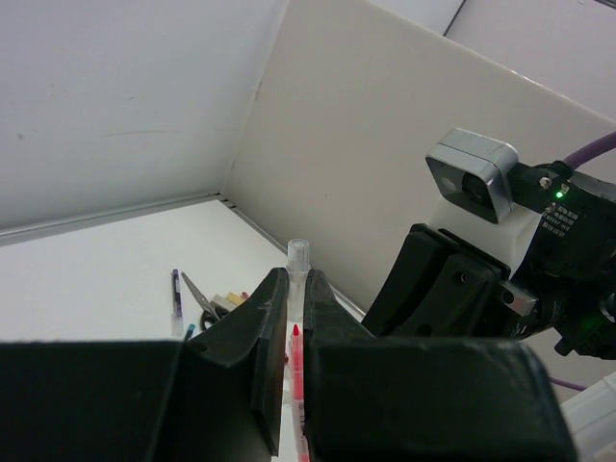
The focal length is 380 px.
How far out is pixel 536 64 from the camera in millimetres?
1157

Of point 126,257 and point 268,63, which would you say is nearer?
point 126,257

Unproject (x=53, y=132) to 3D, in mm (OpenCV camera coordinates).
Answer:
(-401, -162, 580)

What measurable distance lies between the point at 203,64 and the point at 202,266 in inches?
15.57

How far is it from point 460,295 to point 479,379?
0.17 metres

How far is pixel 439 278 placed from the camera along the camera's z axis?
7.90 inches

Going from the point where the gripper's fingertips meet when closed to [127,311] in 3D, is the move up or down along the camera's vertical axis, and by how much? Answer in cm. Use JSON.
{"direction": "down", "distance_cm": 9.5}

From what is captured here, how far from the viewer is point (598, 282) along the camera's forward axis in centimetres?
24.7

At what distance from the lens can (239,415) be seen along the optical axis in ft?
0.19

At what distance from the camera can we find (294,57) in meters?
0.84

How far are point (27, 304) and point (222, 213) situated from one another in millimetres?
463

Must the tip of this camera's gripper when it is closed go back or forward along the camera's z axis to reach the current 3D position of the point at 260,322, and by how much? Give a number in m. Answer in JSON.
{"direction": "back", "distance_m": 0.059}

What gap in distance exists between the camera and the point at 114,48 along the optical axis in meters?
0.58

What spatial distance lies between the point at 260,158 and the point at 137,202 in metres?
0.31

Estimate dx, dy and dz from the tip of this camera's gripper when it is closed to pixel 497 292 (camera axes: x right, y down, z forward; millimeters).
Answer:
(102, 13, 44)

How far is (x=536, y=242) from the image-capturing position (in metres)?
0.23

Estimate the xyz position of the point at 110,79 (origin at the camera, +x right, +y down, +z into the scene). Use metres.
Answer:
(-0.325, -0.254, 0.603)

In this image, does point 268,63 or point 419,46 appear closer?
point 419,46

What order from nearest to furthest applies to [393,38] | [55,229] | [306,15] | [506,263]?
[506,263] < [55,229] < [393,38] < [306,15]

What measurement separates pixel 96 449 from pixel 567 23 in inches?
58.00

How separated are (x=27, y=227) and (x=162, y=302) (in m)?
0.26

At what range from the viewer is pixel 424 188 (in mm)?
780

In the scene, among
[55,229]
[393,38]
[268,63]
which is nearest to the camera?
[55,229]

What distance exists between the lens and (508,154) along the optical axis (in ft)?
0.59

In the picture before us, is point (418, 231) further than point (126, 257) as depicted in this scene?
No

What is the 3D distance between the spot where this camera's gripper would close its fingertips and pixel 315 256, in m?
0.80

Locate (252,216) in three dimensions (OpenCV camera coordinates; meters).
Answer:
(-0.156, -0.053, 1.015)
